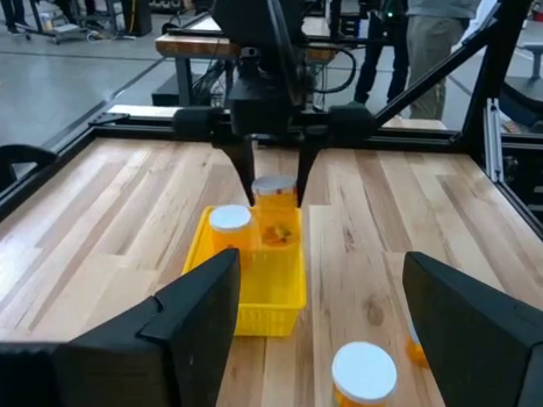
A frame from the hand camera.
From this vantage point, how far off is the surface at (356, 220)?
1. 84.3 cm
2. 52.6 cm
2
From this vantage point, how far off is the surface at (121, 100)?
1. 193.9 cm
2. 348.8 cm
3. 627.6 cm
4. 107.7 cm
2
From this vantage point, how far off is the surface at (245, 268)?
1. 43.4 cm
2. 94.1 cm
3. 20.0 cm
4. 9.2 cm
1
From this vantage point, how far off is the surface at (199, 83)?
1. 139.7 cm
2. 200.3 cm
2
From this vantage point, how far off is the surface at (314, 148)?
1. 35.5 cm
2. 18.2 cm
1
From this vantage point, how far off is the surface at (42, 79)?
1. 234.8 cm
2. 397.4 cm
2
